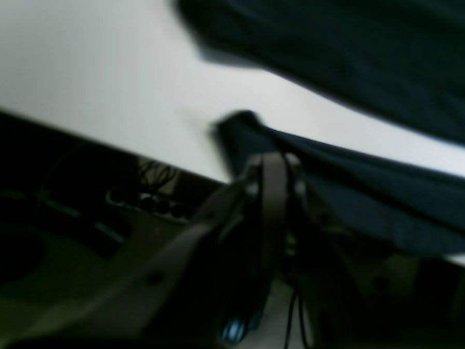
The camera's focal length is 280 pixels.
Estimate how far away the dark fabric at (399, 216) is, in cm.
21.1
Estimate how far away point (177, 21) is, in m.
0.157
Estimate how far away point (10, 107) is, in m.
0.142
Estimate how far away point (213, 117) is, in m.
0.168
